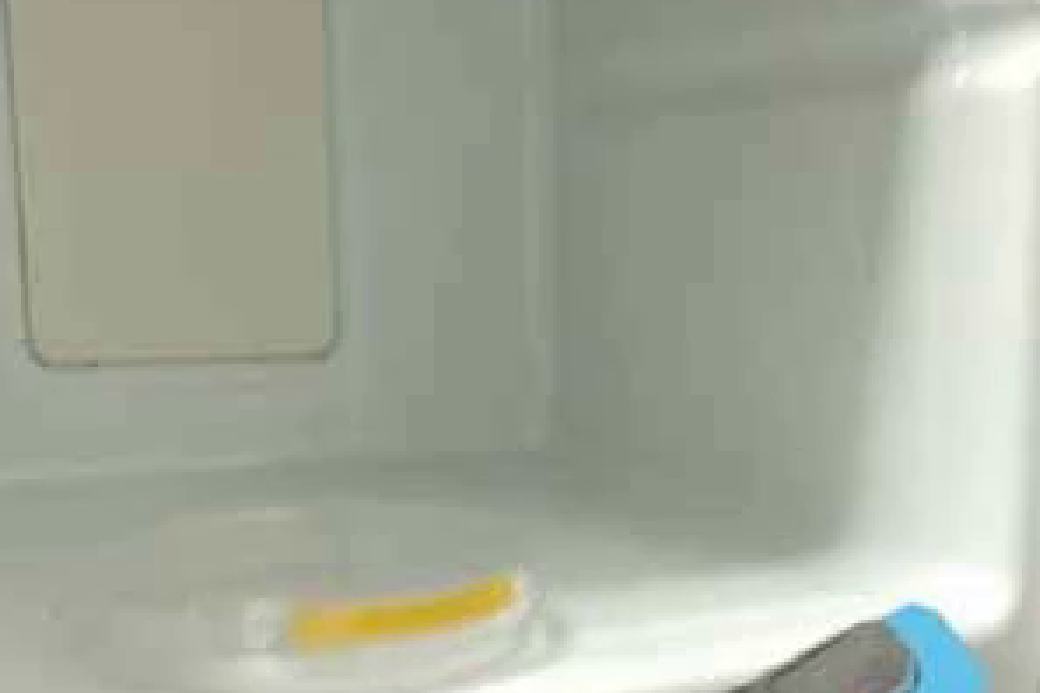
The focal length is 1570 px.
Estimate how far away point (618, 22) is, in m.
0.521
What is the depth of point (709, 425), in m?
0.487
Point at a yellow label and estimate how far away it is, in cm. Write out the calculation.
Location: (400, 617)
Endpoints: (287, 630), (519, 596)
Apparent size = √((519 − 287)² + (630 − 596)²) = 234 px
Physical size ≈ 4.7 cm
Distance from the camera = focal length × physical size / apparent size = 1570 × 4.7 / 234 = 31.5 cm
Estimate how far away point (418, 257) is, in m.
0.550
